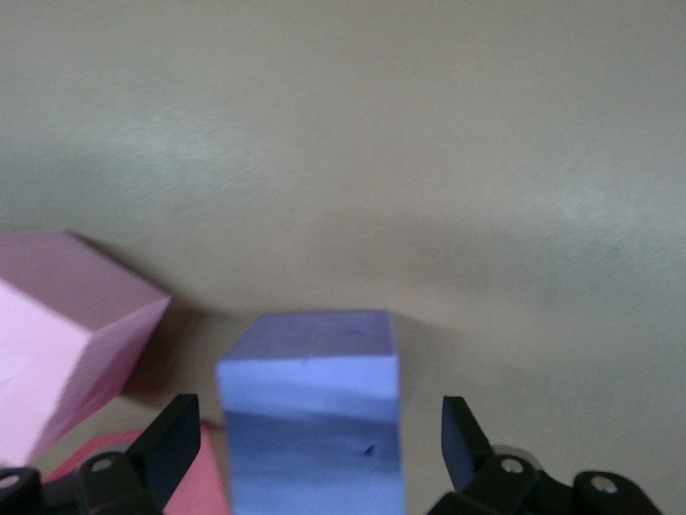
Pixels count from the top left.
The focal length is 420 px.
Q: For the purple block at <312, 420>, what's the left/right correction for the gripper (cm)?
A: Left: 0.1 centimetres.
Q: Estimate the camera's range to the purple block at <312, 420>. Report lengths in cm.
A: 13.8 centimetres.
